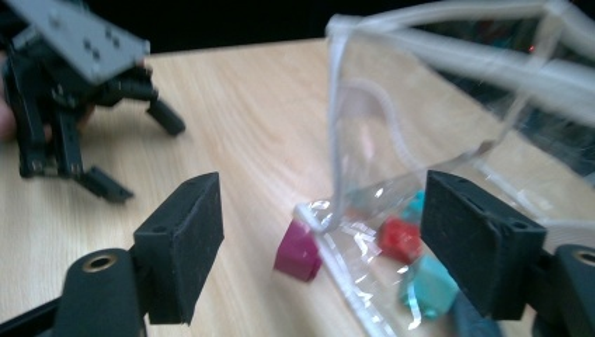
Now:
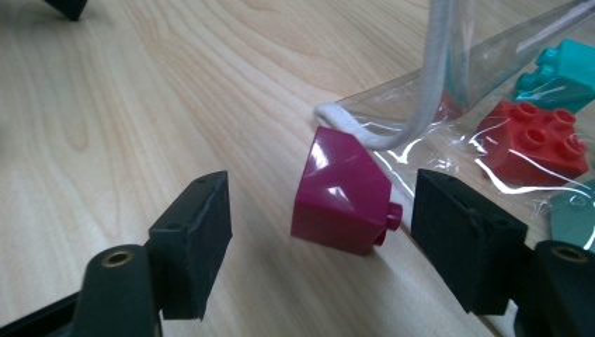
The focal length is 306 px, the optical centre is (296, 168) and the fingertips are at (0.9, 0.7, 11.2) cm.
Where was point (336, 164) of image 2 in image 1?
[299, 237]
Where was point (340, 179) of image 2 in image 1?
[298, 243]
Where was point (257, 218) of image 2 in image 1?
[258, 259]
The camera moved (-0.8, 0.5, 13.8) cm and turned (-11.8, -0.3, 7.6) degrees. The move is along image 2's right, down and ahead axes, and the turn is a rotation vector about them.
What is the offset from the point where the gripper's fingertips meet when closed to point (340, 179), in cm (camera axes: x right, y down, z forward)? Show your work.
Match in image 1: (298, 243)
Lens distortion: small
Corrected for the turn = (298, 243) rotated by (11.8, 0.3, -7.6) degrees = (305, 178)
Shift in x = 305 - 340 = -35 px
Pixels from centre = 305 - 296 = 9 px
Depth = (focal length * move right - pixels from centre * move ahead) / shift = (306 * (-0.8) - 9 * 13.8) / (-35) = (-244.8 - 124.2) / (-35) = -369 / (-35) = 10.5 cm
Right of the camera = (x - centre x) * depth / focal length = (340 - 296) * 10.5 / 306 = 1.5 cm
Down from the camera = (y - centre y) * depth / focal length = (179 - 168) * 10.5 / 306 = 0.4 cm
Offset = (right, down, depth) - fingertips = (1.5, 0.4, 10.5) - (0.9, 0.7, 11.2) = (0.6, -0.3, -0.7) cm
Would the fingertips close on that exact spot? yes
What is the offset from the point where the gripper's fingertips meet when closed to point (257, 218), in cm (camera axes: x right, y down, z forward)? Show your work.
Match in image 1: (258, 259)
Lens distortion: small
Corrected for the turn = (258, 259) rotated by (11.8, 0.3, -7.6) degrees = (269, 198)
Shift in y = 198 - 218 = -20 px
Pixels from centre = 198 - 168 = 30 px
Depth = (focal length * move down - pixels from centre * move ahead) / shift = (306 * 0.5 - 30 * 13.8) / (-20) = (153 - 414) / (-20) = -261 / (-20) = 13.1 cm
Right of the camera = (x - centre x) * depth / focal length = (257 - 296) * 13.1 / 306 = -1.7 cm
Down from the camera = (y - centre y) * depth / focal length = (218 - 168) * 13.1 / 306 = 2.1 cm
Offset = (right, down, depth) - fingertips = (-1.7, 2.1, 13.1) - (0.9, 0.7, 11.2) = (-2.6, 1.4, 1.9) cm
Would the fingertips close on that exact spot? no
